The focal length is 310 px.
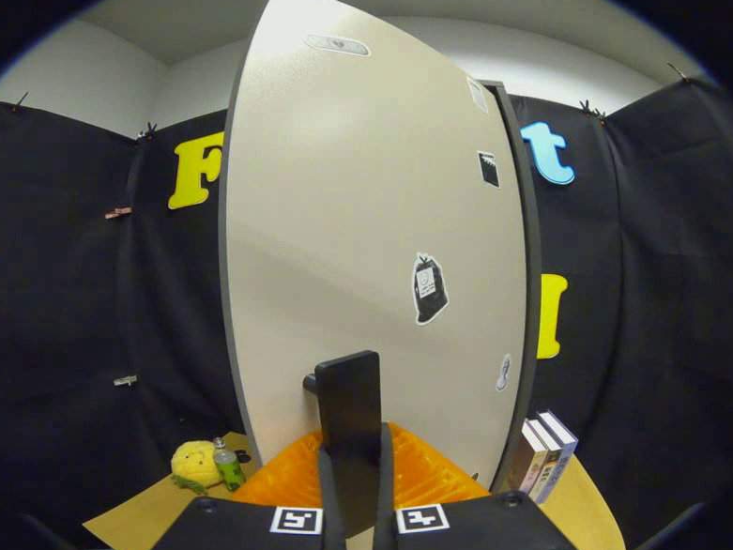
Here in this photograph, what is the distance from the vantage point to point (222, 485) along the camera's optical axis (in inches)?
20.38

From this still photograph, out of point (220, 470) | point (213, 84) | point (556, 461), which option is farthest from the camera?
point (213, 84)

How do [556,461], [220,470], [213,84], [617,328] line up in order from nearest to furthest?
1. [556,461]
2. [220,470]
3. [617,328]
4. [213,84]

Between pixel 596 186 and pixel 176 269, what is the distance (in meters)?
1.378

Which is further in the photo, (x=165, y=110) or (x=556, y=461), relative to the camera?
(x=165, y=110)

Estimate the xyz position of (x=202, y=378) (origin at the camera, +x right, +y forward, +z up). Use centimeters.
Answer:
(-51.0, 80.5, -36.0)

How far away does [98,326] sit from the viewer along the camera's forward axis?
0.682 meters

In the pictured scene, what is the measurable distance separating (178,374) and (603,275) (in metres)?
1.407

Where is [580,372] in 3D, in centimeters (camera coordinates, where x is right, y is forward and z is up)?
(70.7, 78.2, -34.7)

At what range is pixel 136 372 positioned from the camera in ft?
2.473

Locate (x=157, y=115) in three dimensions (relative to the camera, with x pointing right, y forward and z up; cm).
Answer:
(-85.5, 88.4, 78.7)

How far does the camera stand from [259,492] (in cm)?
7.4

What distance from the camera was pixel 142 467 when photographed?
62.3cm

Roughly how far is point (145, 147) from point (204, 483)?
1.274 metres

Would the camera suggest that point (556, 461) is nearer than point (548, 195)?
Yes

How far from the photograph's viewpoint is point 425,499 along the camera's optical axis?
0.073 metres

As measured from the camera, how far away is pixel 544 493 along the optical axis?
391mm

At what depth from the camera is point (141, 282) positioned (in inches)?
32.09

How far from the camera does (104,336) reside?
2.282 ft

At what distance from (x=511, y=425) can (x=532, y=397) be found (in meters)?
0.630

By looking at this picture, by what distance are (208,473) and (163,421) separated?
0.414m

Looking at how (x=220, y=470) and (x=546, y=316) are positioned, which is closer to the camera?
(x=220, y=470)

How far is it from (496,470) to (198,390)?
0.885 meters
